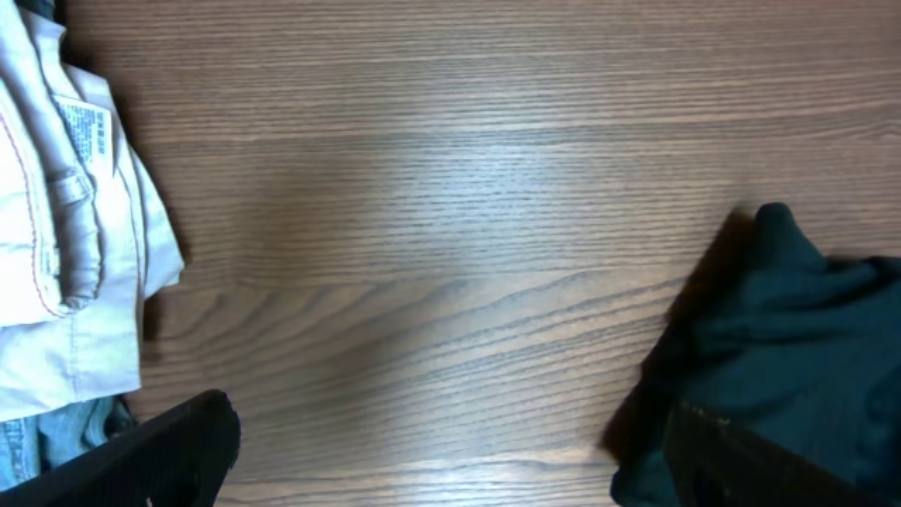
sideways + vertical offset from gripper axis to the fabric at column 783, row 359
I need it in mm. right 209 mm and down 113 mm
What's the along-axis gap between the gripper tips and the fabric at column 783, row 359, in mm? 157 mm
